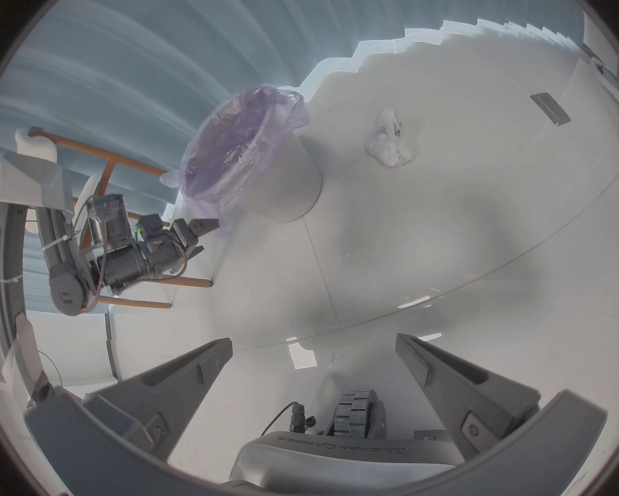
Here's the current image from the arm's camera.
Q: From this vantage point, how far off is the spot at pixel 381,185?
A: Approx. 36.3 cm.
Q: What's the depth of the spot at pixel 402,245 in this frame?
A: Approx. 32.6 cm.
Q: camera to the spot at pixel 471,275 distance pls
A: Approx. 25.5 cm.
Q: Please compare the spot at pixel 167,196 and the spot at pixel 376,187 and say which is nearer to the camera.
A: The spot at pixel 376,187.
